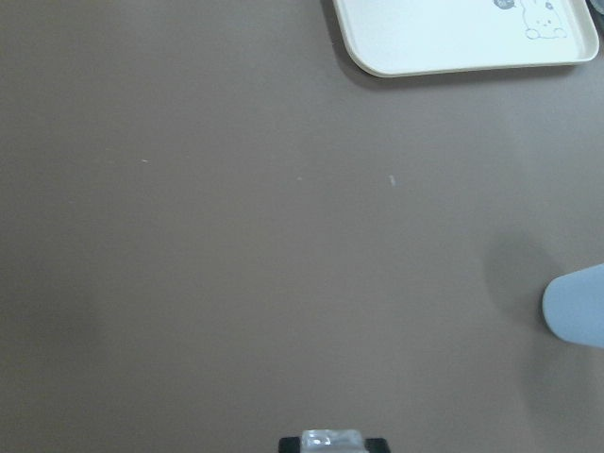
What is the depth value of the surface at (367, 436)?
It's 12.2 in away.

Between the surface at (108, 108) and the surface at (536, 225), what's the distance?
I'd say 14.6 in.

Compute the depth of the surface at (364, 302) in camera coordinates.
13.1 in or so.

